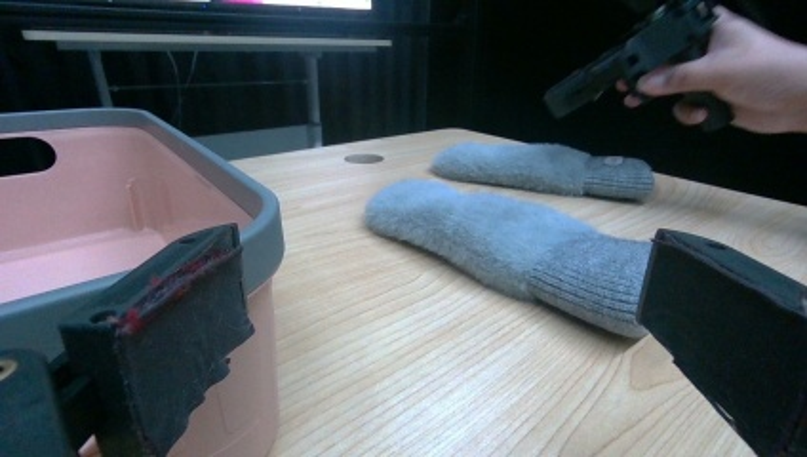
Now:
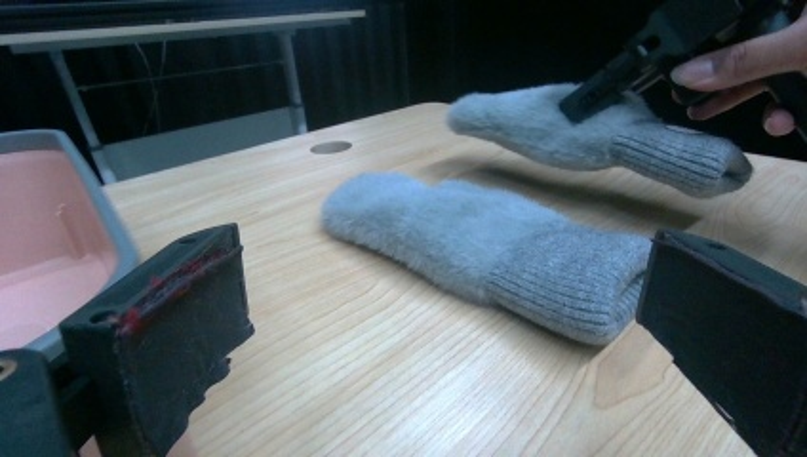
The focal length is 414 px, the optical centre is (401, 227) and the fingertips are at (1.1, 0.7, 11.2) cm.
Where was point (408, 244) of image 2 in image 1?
[454, 240]
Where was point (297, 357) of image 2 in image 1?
[354, 328]
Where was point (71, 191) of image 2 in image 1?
[144, 166]
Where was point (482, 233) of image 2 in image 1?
[524, 234]
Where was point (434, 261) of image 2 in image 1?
[480, 256]
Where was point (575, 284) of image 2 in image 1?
[615, 280]
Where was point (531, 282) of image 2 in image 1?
[573, 277]
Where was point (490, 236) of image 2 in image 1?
[532, 238]
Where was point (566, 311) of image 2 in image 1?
[606, 302]
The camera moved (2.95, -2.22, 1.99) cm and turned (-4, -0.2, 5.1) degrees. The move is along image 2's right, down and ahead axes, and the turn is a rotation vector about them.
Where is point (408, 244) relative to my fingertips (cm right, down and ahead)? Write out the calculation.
Match in image 1: (454, 240)
Lens distortion: small
Corrected for the turn = (454, 240) rotated by (4, 0.2, -5.1) degrees = (455, 206)
Shift in x = 455 - 408 = 47 px
Pixels from centre = 455 - 401 = 54 px
Depth = (focal length * move right - pixels from centre * move ahead) / shift = (414 * 2.95 - 54 * 1.99) / 47 = (1221.3 - 107.46) / 47 = 1113.84 / 47 = 23.7 cm
Right of the camera = (x - centre x) * depth / focal length = (408 - 401) * 23.7 / 414 = 0.4 cm
Down from the camera = (y - centre y) * depth / focal length = (244 - 227) * 23.7 / 414 = 1.0 cm
Offset = (right, down, depth) - fingertips = (0.4, 1.0, 23.7) - (1.1, 0.7, 11.2) = (-0.7, 0.3, 12.5) cm
Between the fingers? no
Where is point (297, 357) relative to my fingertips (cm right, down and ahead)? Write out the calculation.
Match in image 1: (354, 328)
Lens distortion: small
Corrected for the turn = (354, 328) rotated by (4, 0.2, -5.1) degrees = (364, 301)
Shift in x = 364 - 297 = 67 px
Pixels from centre = 364 - 401 = -37 px
Depth = (focal length * move right - pixels from centre * move ahead) / shift = (414 * 2.95 - (-37) * 1.99) / 67 = (1221.3 - (-73.63)) / 67 = 1294.93 / 67 = 19.3 cm
Right of the camera = (x - centre x) * depth / focal length = (297 - 401) * 19.3 / 414 = -4.8 cm
Down from the camera = (y - centre y) * depth / focal length = (357 - 227) * 19.3 / 414 = 6.1 cm
Offset = (right, down, depth) - fingertips = (-4.8, 6.1, 19.3) - (1.1, 0.7, 11.2) = (-5.9, 5.4, 8.1) cm
Between the fingers? no
